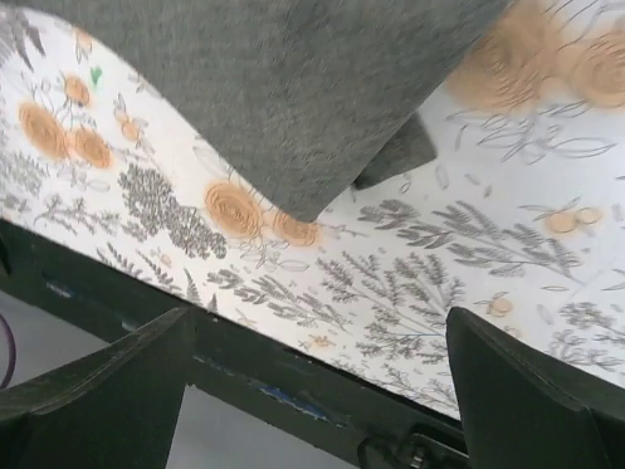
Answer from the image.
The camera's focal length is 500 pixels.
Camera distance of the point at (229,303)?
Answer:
14.3 inches
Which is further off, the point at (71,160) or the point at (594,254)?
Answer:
the point at (71,160)
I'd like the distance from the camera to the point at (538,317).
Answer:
9.8 inches
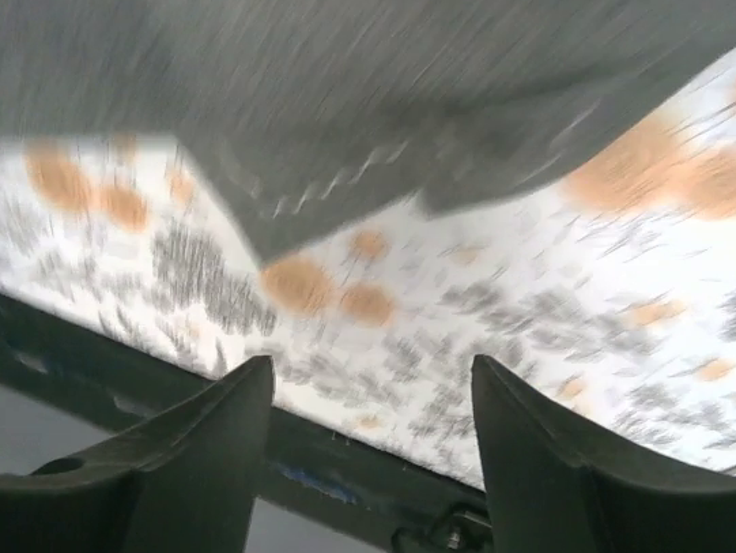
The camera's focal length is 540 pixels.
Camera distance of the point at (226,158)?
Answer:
10.4 inches
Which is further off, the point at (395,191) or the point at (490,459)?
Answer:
the point at (395,191)
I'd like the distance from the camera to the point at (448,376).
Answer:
12.1 inches
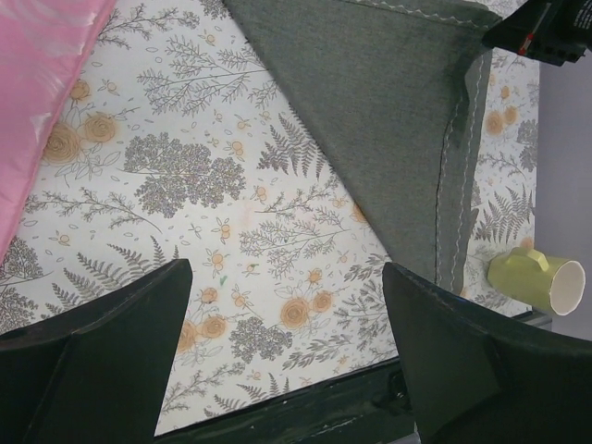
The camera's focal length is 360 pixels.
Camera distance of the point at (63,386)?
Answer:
2.6 inches
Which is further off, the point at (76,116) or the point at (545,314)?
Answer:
the point at (545,314)
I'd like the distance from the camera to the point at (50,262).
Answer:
14.0 inches
